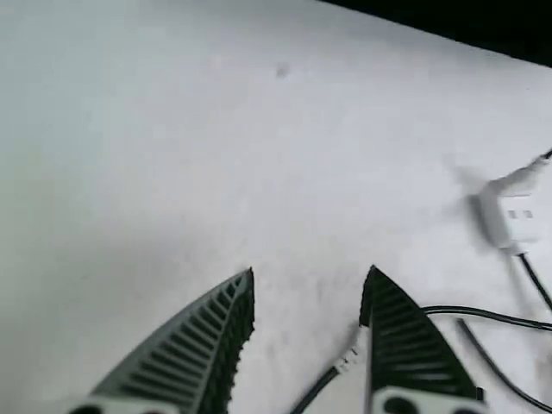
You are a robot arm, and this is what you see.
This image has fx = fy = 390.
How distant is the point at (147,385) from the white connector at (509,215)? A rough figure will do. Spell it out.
twenty-seven centimetres
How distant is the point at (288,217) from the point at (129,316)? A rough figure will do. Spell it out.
twelve centimetres
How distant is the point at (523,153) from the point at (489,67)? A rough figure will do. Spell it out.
ten centimetres
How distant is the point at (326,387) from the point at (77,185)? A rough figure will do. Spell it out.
twenty-one centimetres
